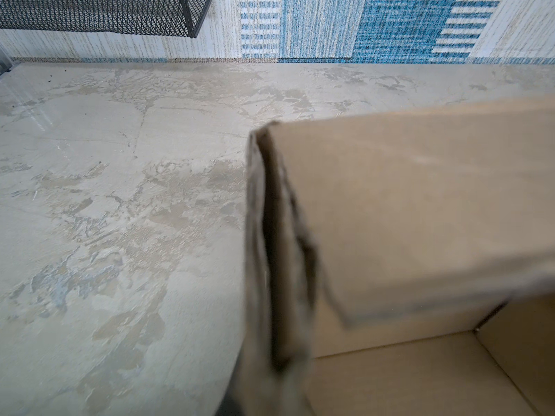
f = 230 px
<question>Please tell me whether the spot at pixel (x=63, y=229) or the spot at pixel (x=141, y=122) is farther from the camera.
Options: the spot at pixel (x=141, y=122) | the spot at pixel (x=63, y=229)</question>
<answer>the spot at pixel (x=141, y=122)</answer>
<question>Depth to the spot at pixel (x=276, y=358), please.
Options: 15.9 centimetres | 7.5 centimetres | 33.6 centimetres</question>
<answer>7.5 centimetres</answer>
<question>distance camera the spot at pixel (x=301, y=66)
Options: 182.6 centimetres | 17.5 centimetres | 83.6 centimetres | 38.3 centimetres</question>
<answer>38.3 centimetres</answer>
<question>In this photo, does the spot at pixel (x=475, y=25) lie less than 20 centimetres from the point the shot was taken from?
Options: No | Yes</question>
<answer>No</answer>
